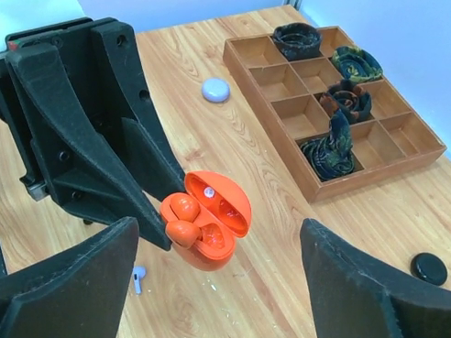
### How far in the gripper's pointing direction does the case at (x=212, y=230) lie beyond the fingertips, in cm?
The fingertips would draw level with the case at (x=212, y=230) after a forward move of 2.1 cm.

